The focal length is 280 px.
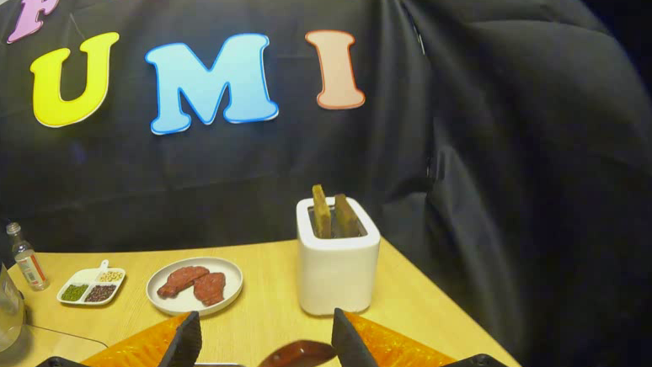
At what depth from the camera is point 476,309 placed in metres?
0.653

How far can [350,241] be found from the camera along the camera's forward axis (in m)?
0.373

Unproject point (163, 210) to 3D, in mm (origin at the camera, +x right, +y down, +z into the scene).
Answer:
(-461, 84, 673)

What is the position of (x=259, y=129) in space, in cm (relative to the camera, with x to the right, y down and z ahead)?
(-18.4, -17.7, 74.4)

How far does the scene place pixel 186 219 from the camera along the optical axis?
2.314 feet

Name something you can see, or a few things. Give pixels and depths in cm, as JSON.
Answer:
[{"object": "wood-grain tabletop", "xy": [449, 316], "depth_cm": 38.5}, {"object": "white toaster", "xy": [338, 257], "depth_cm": 37.0}]

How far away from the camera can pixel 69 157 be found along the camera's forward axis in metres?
0.517

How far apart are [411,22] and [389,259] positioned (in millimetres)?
937

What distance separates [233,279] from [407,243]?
24.48 inches

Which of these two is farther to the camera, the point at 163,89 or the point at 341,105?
the point at 341,105

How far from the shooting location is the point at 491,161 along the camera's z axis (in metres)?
0.689

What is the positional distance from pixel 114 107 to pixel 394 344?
0.836 m

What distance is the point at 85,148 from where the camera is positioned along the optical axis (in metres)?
0.540

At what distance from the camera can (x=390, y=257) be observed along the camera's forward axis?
1.934 ft

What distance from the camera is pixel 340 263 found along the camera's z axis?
373 millimetres

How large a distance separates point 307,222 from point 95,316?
1.520 ft

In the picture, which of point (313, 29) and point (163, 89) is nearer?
point (163, 89)
